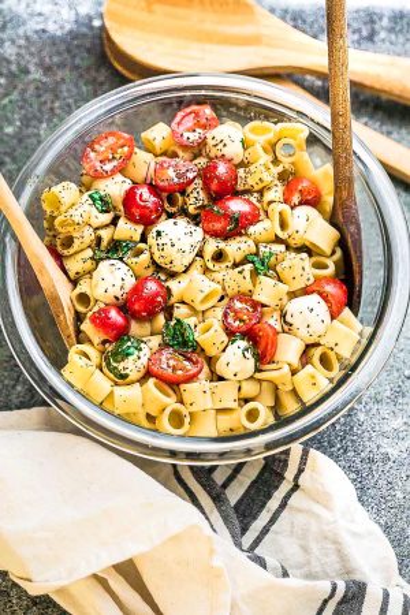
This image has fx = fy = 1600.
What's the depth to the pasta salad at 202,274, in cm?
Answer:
85.2 cm
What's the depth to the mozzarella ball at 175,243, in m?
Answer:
0.837 m
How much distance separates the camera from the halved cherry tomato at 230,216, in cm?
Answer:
84.6 cm
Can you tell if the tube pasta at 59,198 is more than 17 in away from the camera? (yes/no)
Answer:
yes
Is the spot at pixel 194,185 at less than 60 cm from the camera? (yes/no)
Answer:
no
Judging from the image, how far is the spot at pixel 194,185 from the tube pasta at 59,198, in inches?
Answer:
2.9 in
